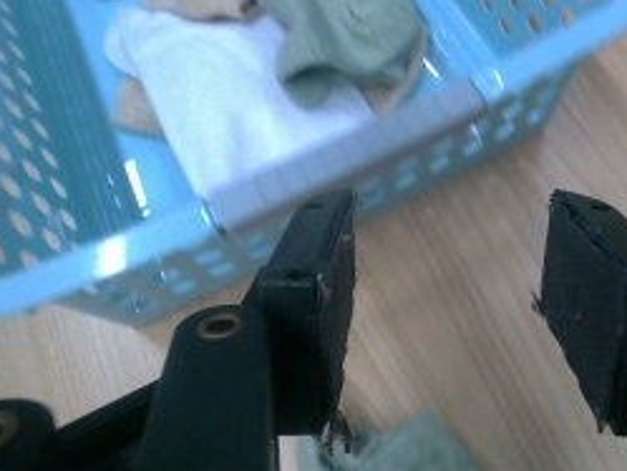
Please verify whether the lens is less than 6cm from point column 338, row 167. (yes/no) no
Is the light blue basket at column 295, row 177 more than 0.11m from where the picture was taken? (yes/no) yes
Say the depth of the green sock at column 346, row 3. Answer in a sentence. Looking through the camera, the green sock at column 346, row 3 is about 22.8cm away.
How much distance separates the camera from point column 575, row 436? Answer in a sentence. Relative to the camera, point column 575, row 436 sits at a depth of 18.5cm.
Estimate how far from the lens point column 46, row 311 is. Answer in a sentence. The depth of point column 46, row 311 is 23.1cm.
